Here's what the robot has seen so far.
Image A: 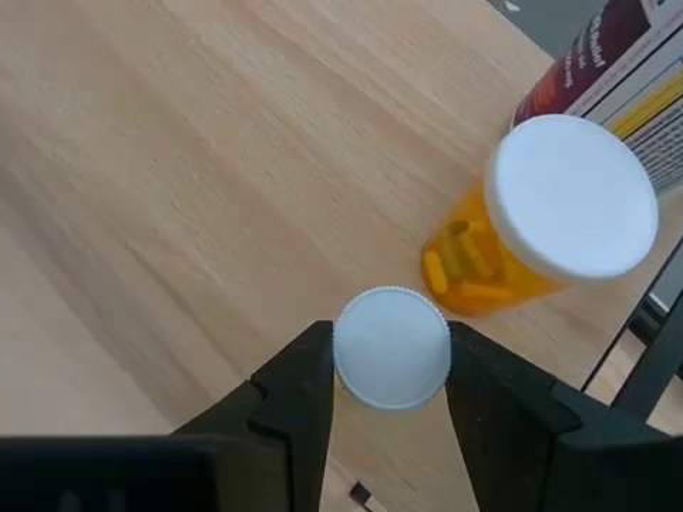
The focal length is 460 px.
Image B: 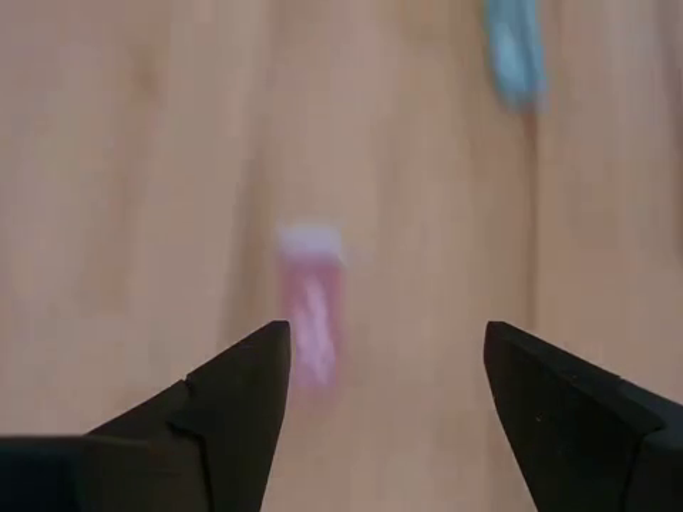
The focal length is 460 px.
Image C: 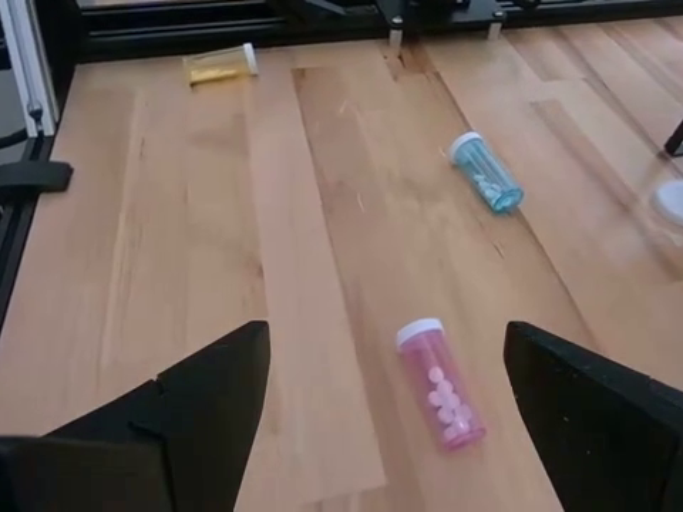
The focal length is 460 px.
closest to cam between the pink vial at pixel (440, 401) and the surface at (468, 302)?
The pink vial at pixel (440, 401).
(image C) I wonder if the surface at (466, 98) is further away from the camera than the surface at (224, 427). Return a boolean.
True
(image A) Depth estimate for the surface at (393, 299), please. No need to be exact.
103 millimetres.
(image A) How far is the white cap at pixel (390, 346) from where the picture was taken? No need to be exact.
101 millimetres.
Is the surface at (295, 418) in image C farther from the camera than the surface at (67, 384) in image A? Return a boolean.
False
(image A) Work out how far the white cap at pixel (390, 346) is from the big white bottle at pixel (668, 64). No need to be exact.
107 millimetres.
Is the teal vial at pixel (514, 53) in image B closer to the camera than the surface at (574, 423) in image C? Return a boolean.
False
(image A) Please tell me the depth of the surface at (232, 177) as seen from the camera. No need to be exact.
170 millimetres.
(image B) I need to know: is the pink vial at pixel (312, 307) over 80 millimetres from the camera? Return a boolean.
True
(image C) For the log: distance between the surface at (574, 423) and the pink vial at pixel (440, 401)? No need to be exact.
162 millimetres.
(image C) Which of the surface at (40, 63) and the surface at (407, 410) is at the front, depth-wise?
The surface at (407, 410).
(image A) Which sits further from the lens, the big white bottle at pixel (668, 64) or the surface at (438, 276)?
The surface at (438, 276).
